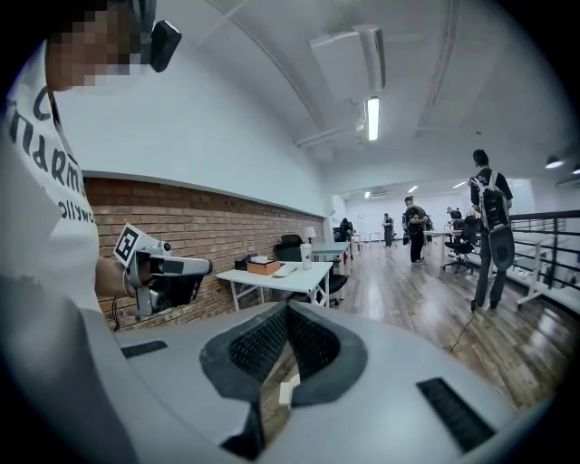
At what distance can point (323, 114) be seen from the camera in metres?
2.08

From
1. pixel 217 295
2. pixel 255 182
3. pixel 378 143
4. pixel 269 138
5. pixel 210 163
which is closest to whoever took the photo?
pixel 210 163

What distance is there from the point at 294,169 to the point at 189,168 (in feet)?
5.95

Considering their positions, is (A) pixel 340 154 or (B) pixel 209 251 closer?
(B) pixel 209 251

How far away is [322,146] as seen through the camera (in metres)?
2.93

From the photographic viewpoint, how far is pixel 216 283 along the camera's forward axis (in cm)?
102.4

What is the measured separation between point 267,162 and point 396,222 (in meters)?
5.73

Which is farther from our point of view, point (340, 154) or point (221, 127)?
point (340, 154)

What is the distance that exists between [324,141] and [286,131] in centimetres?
111.2

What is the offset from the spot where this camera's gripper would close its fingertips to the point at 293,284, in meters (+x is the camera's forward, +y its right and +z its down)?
(0.646, 0.031, 0.232)

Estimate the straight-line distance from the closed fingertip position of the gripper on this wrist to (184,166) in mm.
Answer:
1063

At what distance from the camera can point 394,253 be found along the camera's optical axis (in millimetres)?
4031

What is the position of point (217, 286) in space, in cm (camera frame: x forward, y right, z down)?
(103.6, -59.5, 44.3)

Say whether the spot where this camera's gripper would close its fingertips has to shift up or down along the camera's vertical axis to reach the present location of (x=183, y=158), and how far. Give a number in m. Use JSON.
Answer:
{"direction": "up", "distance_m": 0.568}

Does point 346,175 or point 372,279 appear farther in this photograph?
point 346,175

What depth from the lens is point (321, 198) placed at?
3.53 meters

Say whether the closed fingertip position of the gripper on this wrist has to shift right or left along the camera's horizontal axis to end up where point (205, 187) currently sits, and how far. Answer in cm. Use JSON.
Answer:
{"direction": "left", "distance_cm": 60.9}

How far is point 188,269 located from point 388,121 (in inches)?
160.16

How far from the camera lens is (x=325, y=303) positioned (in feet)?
3.48

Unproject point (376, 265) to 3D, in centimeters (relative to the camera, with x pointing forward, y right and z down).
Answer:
(308.5, 222.0, 80.8)

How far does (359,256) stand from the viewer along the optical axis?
429.6cm

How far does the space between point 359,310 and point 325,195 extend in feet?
10.23

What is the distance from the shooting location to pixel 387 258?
11.643 feet

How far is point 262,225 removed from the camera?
1602mm

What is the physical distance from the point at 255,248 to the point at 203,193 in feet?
2.49

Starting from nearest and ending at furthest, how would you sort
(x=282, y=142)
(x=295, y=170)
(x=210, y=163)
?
(x=210, y=163) < (x=282, y=142) < (x=295, y=170)

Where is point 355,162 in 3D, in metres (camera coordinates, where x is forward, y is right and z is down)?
(3.337, 1.855, -1.987)
